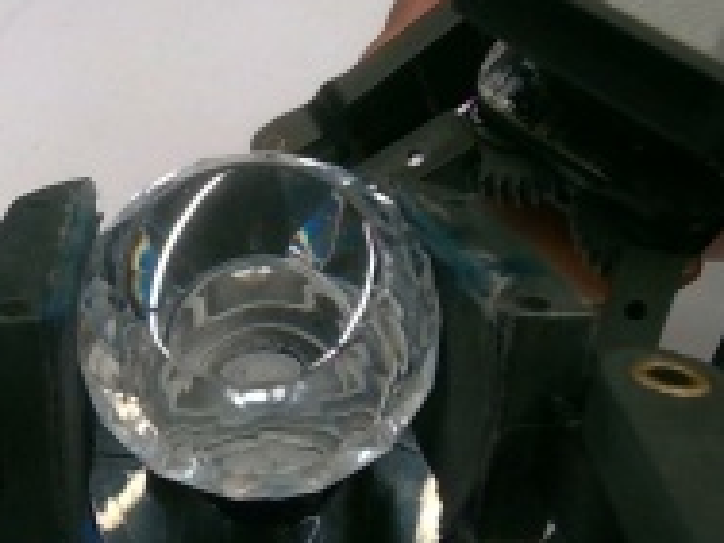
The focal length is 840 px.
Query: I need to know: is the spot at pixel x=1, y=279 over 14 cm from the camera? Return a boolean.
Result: False
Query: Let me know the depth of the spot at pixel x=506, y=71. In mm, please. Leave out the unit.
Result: 160
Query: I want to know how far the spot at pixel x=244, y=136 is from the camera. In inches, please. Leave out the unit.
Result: 13.7
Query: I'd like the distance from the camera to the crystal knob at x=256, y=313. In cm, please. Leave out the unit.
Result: 9.9
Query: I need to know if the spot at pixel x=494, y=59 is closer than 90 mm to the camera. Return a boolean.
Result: False
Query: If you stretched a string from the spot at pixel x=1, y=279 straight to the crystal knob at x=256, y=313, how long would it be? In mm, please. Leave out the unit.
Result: 30
